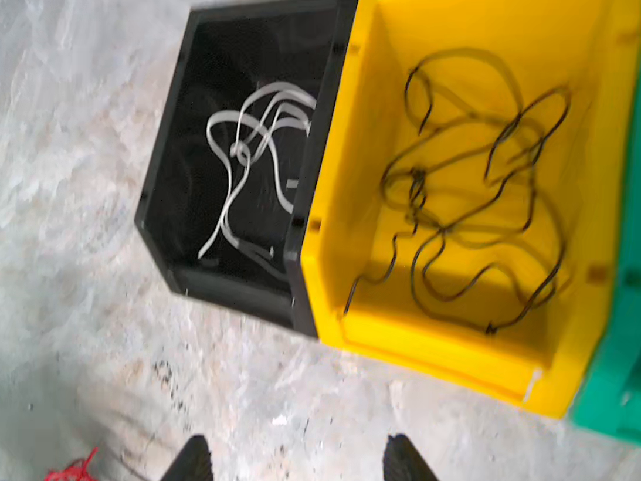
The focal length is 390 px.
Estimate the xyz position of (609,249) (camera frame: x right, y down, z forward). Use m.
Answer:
(0.102, 0.003, 0.148)

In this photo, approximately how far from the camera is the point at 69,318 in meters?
0.364

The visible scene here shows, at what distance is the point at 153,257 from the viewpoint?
0.260 m

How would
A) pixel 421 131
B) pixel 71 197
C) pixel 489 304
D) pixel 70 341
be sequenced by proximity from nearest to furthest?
pixel 489 304, pixel 421 131, pixel 70 341, pixel 71 197

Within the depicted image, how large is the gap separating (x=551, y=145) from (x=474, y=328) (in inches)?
4.18

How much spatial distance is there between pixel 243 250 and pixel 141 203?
0.080 metres

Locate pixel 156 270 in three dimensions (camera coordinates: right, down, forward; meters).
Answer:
(-0.142, 0.024, 0.332)

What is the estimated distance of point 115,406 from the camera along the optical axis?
12.73 inches

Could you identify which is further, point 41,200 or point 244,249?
point 41,200

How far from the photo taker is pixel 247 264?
0.951ft

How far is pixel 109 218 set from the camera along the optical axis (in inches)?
14.44

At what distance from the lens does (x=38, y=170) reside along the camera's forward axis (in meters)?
0.425

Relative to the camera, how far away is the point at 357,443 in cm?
24.6

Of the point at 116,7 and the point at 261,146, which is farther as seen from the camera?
the point at 116,7

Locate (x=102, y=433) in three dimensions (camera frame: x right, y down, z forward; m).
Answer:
(-0.183, 0.151, 0.324)

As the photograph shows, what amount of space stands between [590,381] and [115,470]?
33.1 cm

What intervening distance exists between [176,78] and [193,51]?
0.021 m

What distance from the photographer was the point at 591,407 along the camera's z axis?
17.0 cm

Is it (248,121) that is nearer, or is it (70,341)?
(248,121)

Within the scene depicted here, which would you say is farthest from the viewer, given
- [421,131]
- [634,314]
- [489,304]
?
[421,131]

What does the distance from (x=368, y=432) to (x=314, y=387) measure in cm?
4.1

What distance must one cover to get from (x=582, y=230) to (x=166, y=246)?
228 millimetres

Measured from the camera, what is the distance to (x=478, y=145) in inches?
9.67
